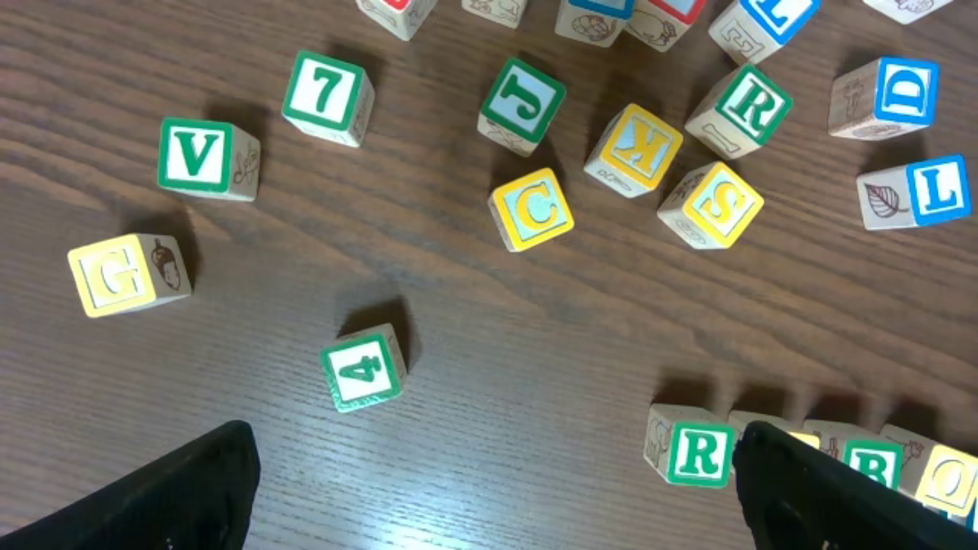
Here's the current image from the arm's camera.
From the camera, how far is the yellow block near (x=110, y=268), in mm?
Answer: 211 millimeters
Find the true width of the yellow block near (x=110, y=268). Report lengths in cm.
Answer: 3.1 centimeters
